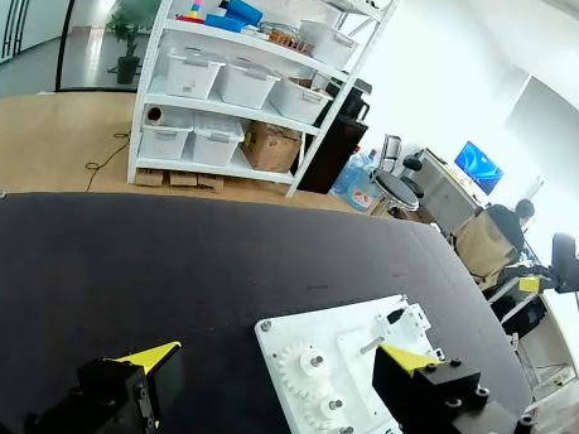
Query: Verify: the point at [391, 43] has smaller depth from the camera than the point at [218, 215]. Yes or no?
Result: no
Query: Determine whether the point at [283, 150] is positioned at a distance of less than 1.3 m from the camera. Yes or no?
Result: no
Query: Which one's nearer, the point at [120, 67] or the point at [75, 246]? Reply in plain English.
Result: It's the point at [75, 246].
Query: Q: distance between the point at [283, 150] and the point at [297, 361] (meters)? Reply in plain English.
Result: Roughly 1.49 m in a straight line.
Query: Depth check: is the point at [297, 361] in front of the point at [493, 251] from the camera's point of view? Yes or no?
Result: yes
Query: what's the real distance the point at [120, 67] to the point at [75, 246]
Give it in meters. Reply in plain English.
Result: Approximately 2.42 m.
Query: Work out how far the point at [391, 43] is from the point at [218, 215]. Give it in meters. Reply in plain English.
Result: It's about 2.22 m.
